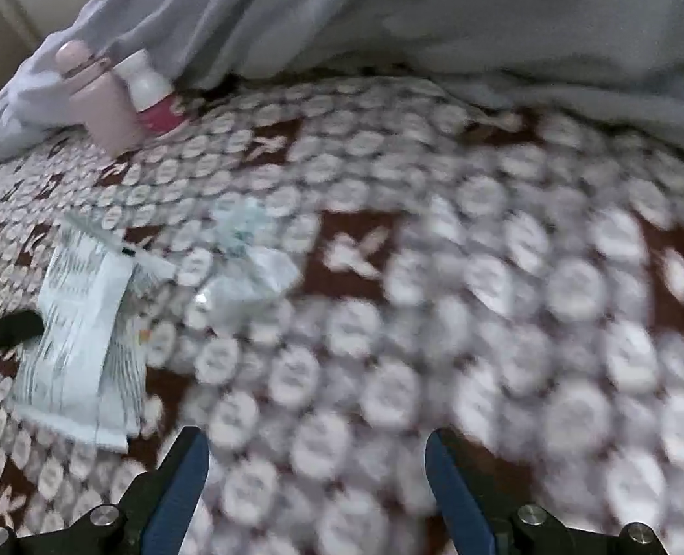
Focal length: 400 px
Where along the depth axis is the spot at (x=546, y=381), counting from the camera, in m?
About 0.134 m.

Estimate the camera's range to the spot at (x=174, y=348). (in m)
About 0.212 m.

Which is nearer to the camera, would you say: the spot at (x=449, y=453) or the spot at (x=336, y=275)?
The spot at (x=449, y=453).

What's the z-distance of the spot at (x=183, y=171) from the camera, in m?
About 0.337 m.

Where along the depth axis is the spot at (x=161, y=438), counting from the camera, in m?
About 0.177 m.

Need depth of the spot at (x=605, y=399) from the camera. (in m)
About 0.118 m.

